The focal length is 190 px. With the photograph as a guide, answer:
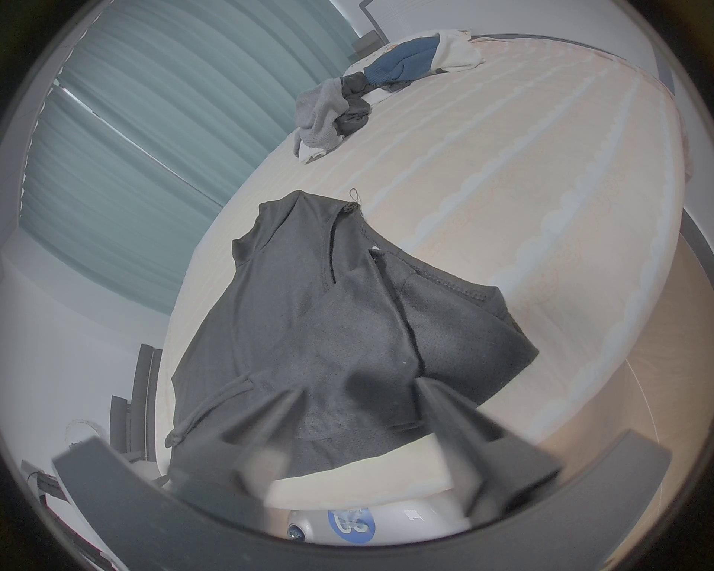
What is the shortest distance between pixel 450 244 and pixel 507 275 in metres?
0.046

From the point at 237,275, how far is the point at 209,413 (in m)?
0.234

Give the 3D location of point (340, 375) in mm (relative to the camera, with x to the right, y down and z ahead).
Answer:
(-11, 60, 122)

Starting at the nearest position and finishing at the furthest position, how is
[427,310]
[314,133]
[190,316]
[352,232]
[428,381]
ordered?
1. [428,381]
2. [427,310]
3. [352,232]
4. [314,133]
5. [190,316]

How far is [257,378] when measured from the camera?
163 millimetres

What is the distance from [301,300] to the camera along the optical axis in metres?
0.193

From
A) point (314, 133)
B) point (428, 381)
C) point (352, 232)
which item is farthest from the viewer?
point (314, 133)

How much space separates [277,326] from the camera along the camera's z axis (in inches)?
7.78

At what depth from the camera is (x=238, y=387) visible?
0.187 meters

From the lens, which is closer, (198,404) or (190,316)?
(198,404)

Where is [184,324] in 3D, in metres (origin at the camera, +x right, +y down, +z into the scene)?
(-0.580, 0.130, 0.507)

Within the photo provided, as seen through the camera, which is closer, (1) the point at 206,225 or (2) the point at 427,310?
(2) the point at 427,310

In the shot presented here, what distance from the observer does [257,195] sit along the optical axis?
55.7cm

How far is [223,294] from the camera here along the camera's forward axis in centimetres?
33.1

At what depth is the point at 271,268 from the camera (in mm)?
256

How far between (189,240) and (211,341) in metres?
1.730

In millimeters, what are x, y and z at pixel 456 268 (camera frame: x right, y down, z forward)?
(68, -12, 123)

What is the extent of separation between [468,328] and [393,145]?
25.8 cm

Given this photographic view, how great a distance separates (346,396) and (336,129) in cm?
43.9

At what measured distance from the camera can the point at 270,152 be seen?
1175 millimetres

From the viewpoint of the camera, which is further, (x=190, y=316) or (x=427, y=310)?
(x=190, y=316)

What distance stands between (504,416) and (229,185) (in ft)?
5.843

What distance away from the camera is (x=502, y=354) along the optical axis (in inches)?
3.24
